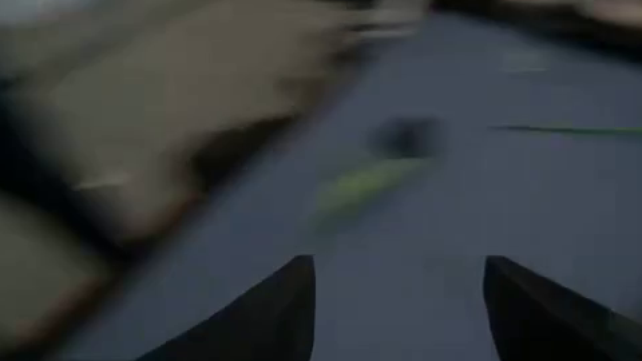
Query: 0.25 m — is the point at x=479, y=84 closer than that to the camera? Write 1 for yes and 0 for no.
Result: 0
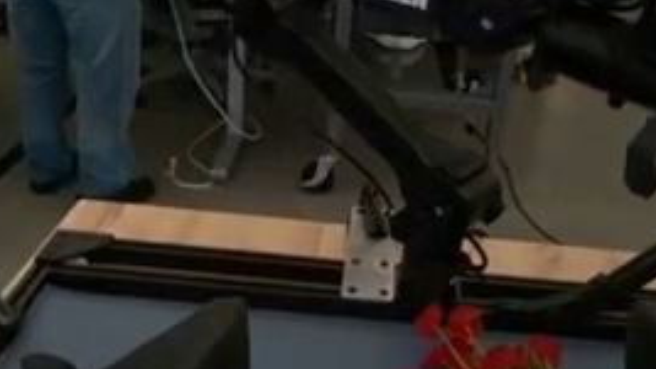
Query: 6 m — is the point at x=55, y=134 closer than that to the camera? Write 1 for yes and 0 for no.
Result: 1
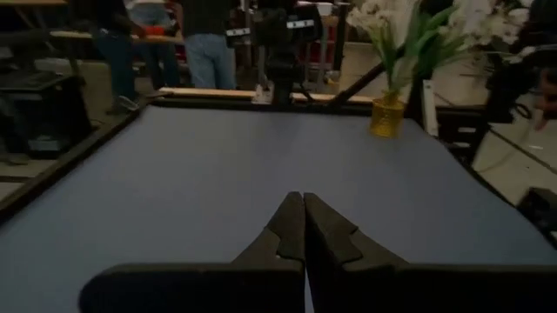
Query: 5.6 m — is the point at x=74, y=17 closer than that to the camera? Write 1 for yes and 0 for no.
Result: 1
